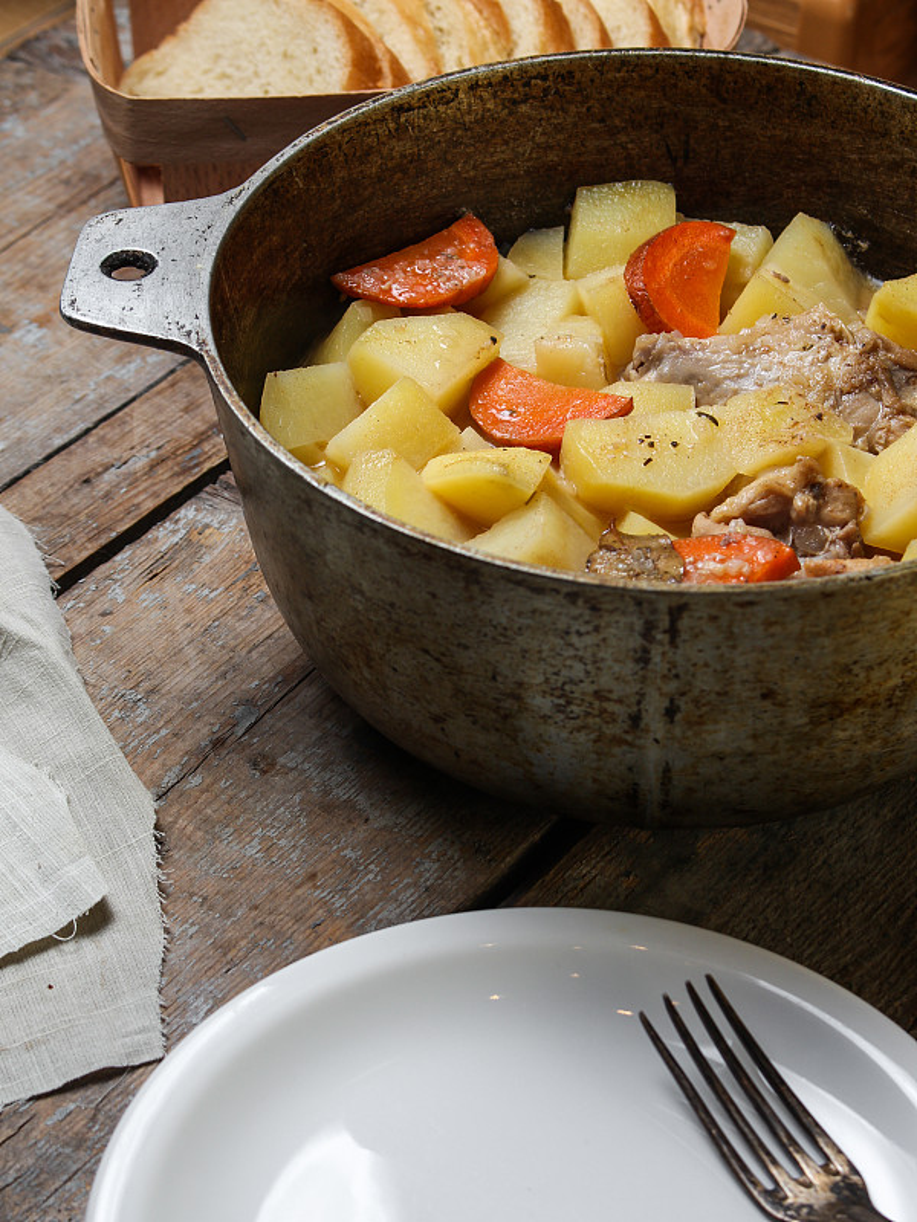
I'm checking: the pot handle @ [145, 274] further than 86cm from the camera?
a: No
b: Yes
a
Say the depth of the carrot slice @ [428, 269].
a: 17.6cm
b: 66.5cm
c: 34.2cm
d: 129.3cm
b
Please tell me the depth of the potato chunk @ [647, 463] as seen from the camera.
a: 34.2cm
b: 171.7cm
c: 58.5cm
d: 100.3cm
c
